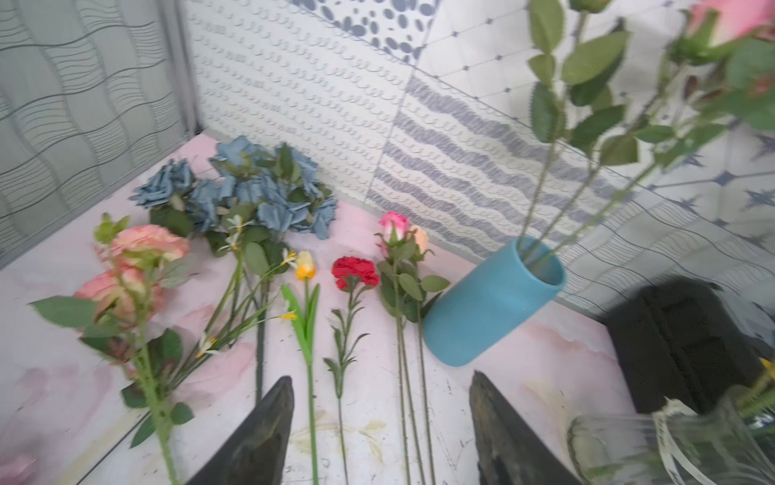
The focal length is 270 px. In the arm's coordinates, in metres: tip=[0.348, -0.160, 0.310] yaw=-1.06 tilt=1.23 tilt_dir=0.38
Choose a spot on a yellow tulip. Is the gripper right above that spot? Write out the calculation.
Yellow tulip: pixel (305, 264)
Where the gripper would land: (290, 466)
Offset right in the picture ≈ -0.030 m, after correcting for the viewing angle (in raw pixels, the point is right of the landing spot)
Offset up in the picture ≈ 0.224 m
Picture right, in the arm's axes = (cos(yaw), sin(yaw)) = (cos(-1.06), sin(-1.06)) = (0.489, -0.872)
Picture up, in the arm's axes = (-sin(yaw), cos(yaw)) = (0.872, 0.489)
Move = offset right · picture right + offset up · picture up = -0.030 · (0.489, -0.872) + 0.224 · (0.872, 0.489) = (0.181, 0.136) m
Goal = tip + move = (0.348, -0.160) + (0.181, 0.136) = (0.529, -0.024) m
Length of the move = √(0.181² + 0.136²) = 0.226 m
Lined up (within 0.02 m)? 0.226 ≥ 0.02, so no
